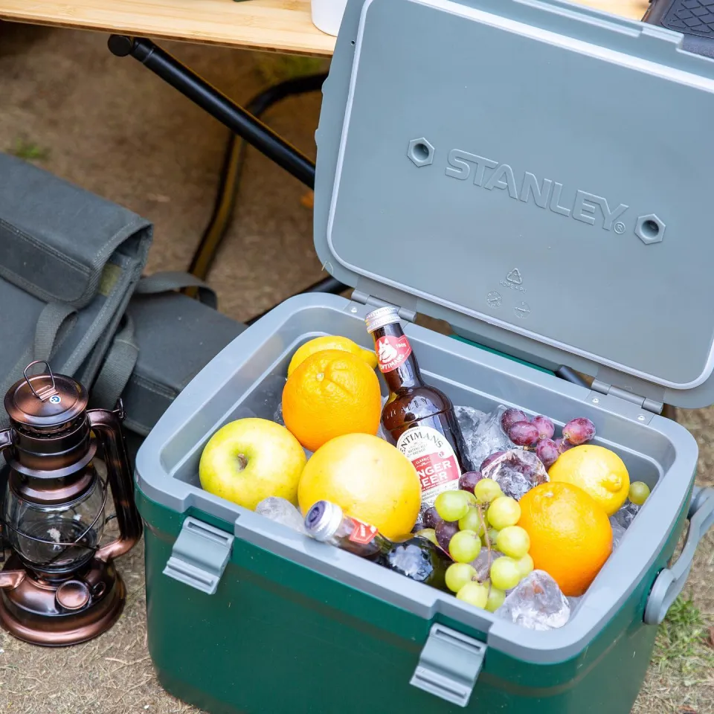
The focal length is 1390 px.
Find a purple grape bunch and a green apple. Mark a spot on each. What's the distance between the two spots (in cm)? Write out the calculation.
Purple grape bunch: pixel (544, 434), depth: about 118.5 cm
Green apple: pixel (252, 462), depth: about 111.8 cm
Difference in the image plane: about 24.4 cm
Depth difference = 118.5 - 111.8 = 6.7 cm
Total distance = sqrt(difference in the image plane^2 + depth difference^2) = sqrt(24.4^2 + 6.7^2) = 25.3 cm
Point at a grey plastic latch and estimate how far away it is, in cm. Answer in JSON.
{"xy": [449, 665], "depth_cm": 100.2}
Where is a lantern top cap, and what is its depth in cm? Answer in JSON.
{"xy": [44, 399], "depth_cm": 118.5}
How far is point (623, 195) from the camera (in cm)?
110.9
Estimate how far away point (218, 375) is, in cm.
117.8
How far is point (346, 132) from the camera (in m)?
1.193
